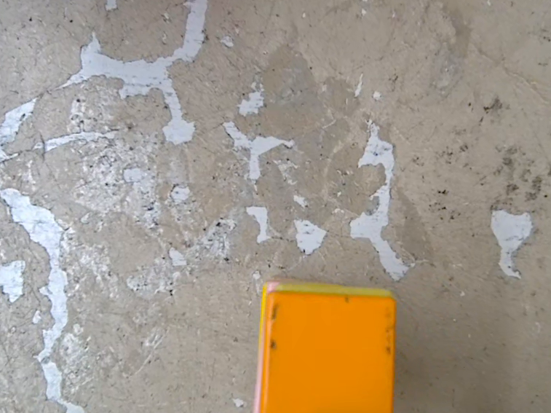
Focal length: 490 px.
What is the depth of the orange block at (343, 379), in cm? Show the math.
Physical size ≈ 2.9 cm
Opposite edges: (257, 375), (393, 382)
Apparent size = √((393 - 257)² + (382 - 375)²) = 136 px
Depth = focal length · physical size / apparent size = 490 · 2.9 / 136 = 10.4 cm
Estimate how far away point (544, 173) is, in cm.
24.3
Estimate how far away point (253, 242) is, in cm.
22.3
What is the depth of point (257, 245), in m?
0.223
